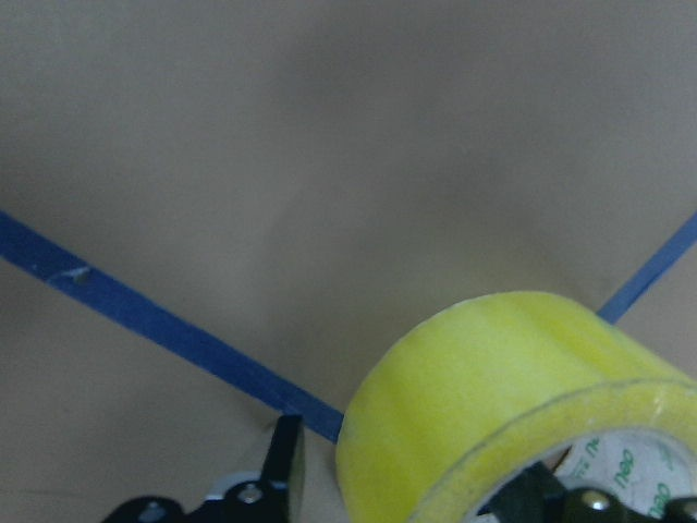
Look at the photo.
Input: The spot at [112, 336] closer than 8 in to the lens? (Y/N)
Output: Y
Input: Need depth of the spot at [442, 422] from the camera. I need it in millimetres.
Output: Around 122 mm.
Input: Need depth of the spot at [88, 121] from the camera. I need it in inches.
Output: Estimated at 4.5 in.
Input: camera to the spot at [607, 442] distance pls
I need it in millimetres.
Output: About 166 mm from the camera.
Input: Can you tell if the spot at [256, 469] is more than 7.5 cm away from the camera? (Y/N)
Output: Y
